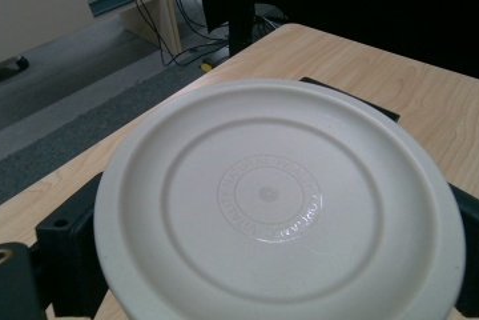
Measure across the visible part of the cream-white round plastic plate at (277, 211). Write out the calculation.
True size ≈ 8.3 cm
Edges: (96, 199), (453, 199)
Apparent size = 453 - 96 = 357 px
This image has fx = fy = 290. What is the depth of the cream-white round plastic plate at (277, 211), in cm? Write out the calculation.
Distance = focal length * true size / apparent size = 290 * 8.3 / 357 = 6.7 cm
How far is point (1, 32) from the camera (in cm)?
106.7
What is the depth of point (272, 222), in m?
0.072
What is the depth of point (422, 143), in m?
0.333
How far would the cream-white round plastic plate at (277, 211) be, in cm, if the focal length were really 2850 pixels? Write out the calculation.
Distance = focal length * true size / apparent size = 2850 * 8.3 / 357 = 66.3 cm
